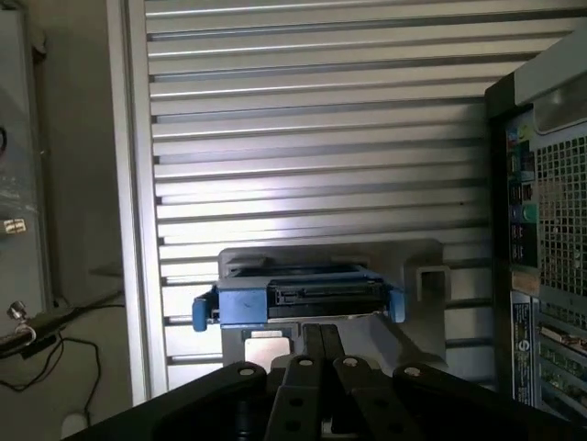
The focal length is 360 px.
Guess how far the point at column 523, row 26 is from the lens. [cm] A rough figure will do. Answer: 34 cm
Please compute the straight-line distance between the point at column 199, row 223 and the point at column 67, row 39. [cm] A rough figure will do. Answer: 121 cm
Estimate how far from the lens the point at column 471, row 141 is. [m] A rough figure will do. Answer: 0.35 m
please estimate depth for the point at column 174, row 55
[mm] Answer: 353 mm
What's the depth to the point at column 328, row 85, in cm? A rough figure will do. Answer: 35 cm
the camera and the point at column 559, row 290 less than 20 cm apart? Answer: no
